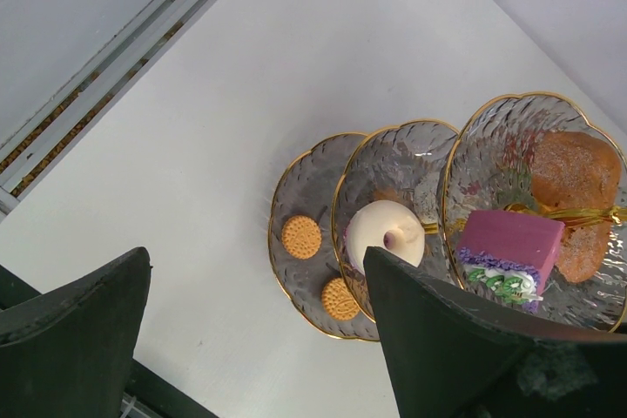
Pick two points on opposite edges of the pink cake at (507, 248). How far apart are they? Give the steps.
True span: about 4.6 cm
Edge pixels: (492, 290), (521, 214)
Span in the image = sqrt((521 - 492)^2 + (290 - 214)^2) = 81 px
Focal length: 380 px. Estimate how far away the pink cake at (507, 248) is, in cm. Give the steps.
Distance = focal length * true span / span in the image = 380 * 4.6 / 81 = 21.6 cm
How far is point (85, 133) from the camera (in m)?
0.394
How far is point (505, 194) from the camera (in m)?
0.225
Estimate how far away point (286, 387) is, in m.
0.417
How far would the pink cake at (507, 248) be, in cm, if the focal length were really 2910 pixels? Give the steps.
Distance = focal length * true span / span in the image = 2910 * 4.6 / 81 = 165.3 cm
